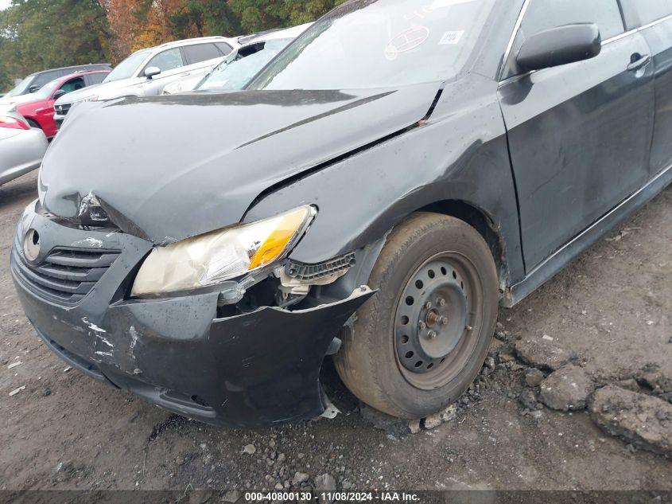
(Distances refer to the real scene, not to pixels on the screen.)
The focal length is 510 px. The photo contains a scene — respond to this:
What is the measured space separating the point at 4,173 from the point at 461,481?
6867 mm

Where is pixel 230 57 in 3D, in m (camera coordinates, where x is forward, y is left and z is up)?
(6.14, 1.27, 2.33)

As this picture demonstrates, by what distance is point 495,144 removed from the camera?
1973mm

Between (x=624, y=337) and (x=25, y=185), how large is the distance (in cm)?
869

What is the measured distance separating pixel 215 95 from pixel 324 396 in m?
1.53

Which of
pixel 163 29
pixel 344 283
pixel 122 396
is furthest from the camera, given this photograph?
pixel 163 29

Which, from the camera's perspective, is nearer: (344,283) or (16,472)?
(344,283)

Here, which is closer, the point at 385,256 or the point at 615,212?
the point at 385,256

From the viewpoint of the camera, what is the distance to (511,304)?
7.39ft

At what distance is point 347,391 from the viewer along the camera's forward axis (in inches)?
89.0

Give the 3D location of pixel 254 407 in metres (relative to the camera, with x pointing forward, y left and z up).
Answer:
(1.65, 0.26, -0.50)

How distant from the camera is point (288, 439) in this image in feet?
6.78

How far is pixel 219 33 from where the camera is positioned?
87.0ft

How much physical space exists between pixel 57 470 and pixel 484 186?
2.06 meters

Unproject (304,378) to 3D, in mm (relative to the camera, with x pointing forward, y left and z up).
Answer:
(1664, 104, -413)

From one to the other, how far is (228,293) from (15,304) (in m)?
2.99

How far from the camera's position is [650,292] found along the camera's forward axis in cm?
270

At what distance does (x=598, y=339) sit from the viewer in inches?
94.5

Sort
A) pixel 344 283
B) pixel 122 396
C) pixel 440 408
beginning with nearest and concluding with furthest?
pixel 344 283, pixel 440 408, pixel 122 396

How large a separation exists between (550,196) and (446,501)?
134cm

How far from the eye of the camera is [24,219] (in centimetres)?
220

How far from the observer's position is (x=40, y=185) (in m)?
2.18

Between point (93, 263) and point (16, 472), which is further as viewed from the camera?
point (16, 472)
